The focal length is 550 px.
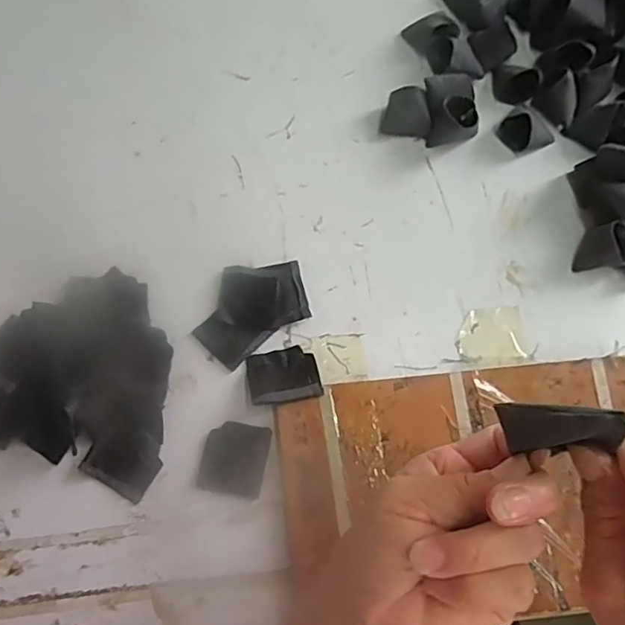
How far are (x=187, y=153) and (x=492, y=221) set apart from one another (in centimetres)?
27.2

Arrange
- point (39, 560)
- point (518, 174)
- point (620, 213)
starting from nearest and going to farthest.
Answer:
point (39, 560)
point (620, 213)
point (518, 174)

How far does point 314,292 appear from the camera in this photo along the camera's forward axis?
46.1 cm

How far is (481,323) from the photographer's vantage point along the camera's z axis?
459 millimetres

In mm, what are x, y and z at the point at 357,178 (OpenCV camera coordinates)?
(37, -111, 508)

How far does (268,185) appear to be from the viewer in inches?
19.83

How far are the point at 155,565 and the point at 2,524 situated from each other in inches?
4.77

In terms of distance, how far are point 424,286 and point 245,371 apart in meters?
0.17

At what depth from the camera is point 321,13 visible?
1.900 feet

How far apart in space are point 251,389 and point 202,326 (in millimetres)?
69

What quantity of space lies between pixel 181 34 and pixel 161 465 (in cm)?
42.5

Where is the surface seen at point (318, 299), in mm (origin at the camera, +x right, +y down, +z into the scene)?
(3, -7, 459)

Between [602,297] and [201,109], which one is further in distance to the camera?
[201,109]

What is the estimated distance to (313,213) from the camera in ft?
1.62

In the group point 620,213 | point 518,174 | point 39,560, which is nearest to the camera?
point 39,560

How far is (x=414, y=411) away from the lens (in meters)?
0.42

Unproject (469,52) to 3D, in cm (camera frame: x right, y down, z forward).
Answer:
(13.5, -22.1, 53.5)

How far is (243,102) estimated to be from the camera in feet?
1.76

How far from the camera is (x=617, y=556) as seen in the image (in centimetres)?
18.8

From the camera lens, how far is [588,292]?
1.562 ft

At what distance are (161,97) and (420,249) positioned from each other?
27.7 cm

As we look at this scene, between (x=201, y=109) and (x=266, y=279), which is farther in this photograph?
(x=201, y=109)
